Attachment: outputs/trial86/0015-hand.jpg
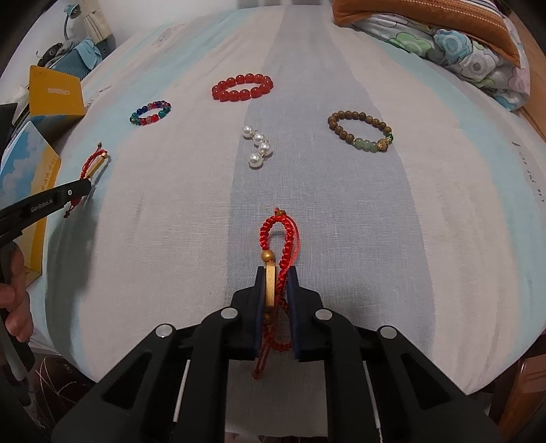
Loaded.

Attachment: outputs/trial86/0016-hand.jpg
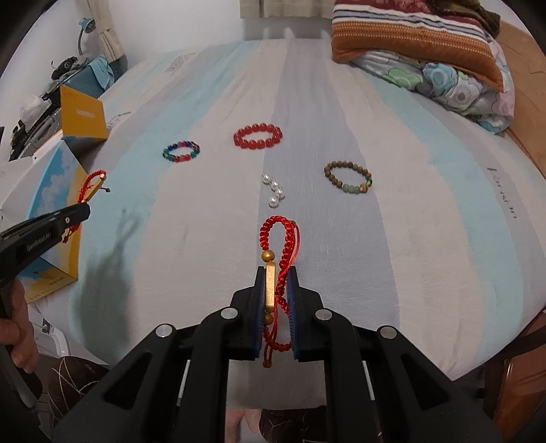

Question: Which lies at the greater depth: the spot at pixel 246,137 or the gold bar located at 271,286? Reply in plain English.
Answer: Between the spot at pixel 246,137 and the gold bar located at 271,286, the more distant from the lens is the spot at pixel 246,137.

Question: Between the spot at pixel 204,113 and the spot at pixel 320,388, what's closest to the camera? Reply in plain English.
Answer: Between the spot at pixel 204,113 and the spot at pixel 320,388, the one closer to the camera is the spot at pixel 320,388.

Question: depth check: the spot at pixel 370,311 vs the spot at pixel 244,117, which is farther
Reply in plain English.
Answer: Looking at the spot at pixel 370,311 and the spot at pixel 244,117, the one further back is the spot at pixel 244,117.

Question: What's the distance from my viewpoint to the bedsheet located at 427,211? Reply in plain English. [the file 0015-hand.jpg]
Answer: The bedsheet located at 427,211 sits 14.7 cm from the camera.

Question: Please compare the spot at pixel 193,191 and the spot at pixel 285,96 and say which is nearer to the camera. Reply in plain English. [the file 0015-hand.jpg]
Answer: Looking at the spot at pixel 193,191 and the spot at pixel 285,96, the camera sits closer to the spot at pixel 193,191.

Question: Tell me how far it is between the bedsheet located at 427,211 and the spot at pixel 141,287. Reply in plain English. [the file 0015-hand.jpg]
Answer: The bedsheet located at 427,211 and the spot at pixel 141,287 are 23.7 cm apart.

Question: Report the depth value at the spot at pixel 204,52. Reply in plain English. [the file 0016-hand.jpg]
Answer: The camera sees the spot at pixel 204,52 at a depth of 75.3 cm.

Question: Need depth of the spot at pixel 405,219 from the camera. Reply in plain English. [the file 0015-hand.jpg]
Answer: The photo places the spot at pixel 405,219 at a depth of 14.5 cm.

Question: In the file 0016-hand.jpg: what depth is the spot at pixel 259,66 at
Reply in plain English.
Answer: The estimated depth of the spot at pixel 259,66 from the camera is 59.3 cm.

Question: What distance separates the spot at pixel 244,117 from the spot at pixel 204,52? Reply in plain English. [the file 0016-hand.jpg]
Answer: Measured in 3D, the distance from the spot at pixel 244,117 to the spot at pixel 204,52 is 80.4 cm.

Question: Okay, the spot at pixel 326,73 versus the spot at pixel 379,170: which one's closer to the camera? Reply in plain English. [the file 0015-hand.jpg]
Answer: The spot at pixel 326,73 and the spot at pixel 379,170 differ in depth, and the closer of them is the spot at pixel 379,170.

